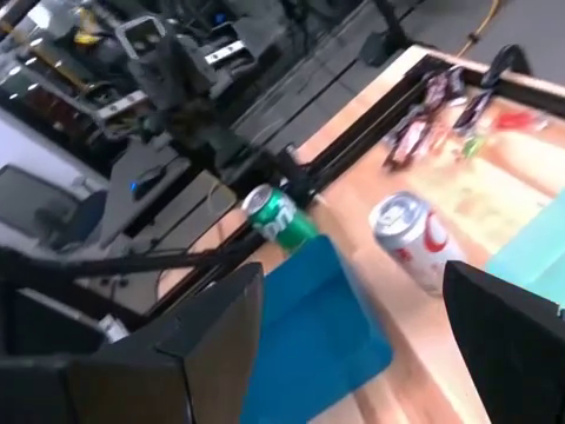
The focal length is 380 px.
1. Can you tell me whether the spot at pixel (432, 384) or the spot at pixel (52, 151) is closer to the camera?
spot at pixel (432, 384)
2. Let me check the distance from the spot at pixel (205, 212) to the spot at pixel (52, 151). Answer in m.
1.46
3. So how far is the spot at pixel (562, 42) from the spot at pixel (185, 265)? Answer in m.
2.02
